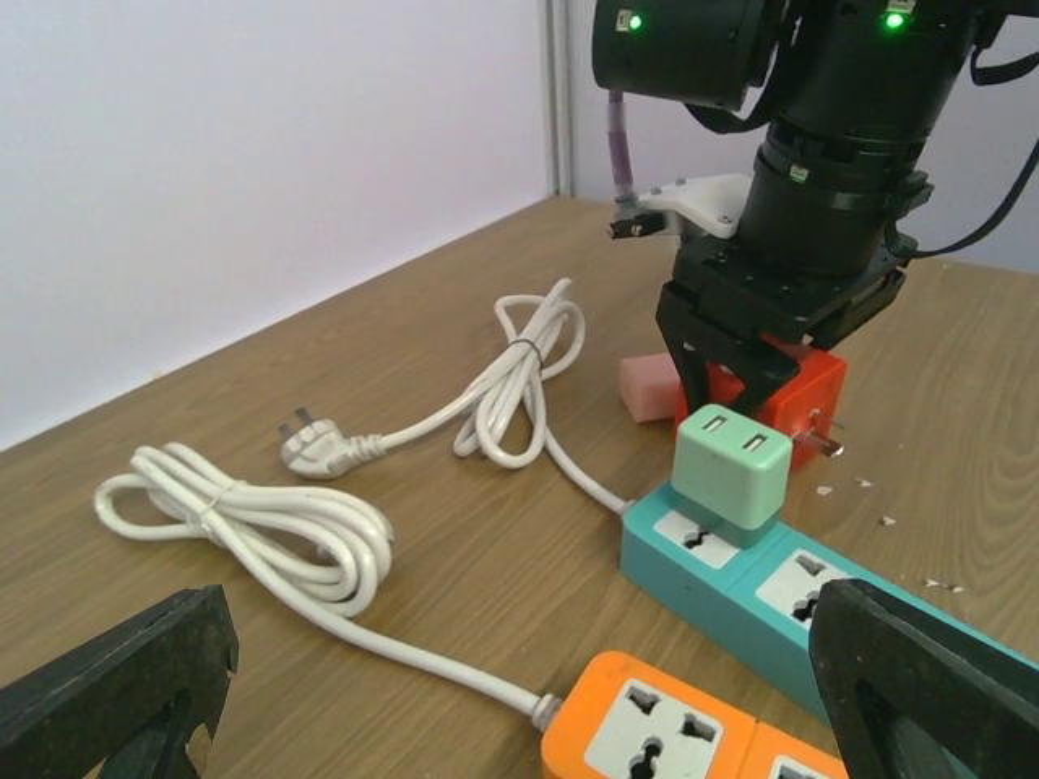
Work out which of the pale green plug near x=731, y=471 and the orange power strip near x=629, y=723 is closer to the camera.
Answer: The orange power strip
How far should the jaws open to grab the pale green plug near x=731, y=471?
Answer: Approximately 47 millimeters
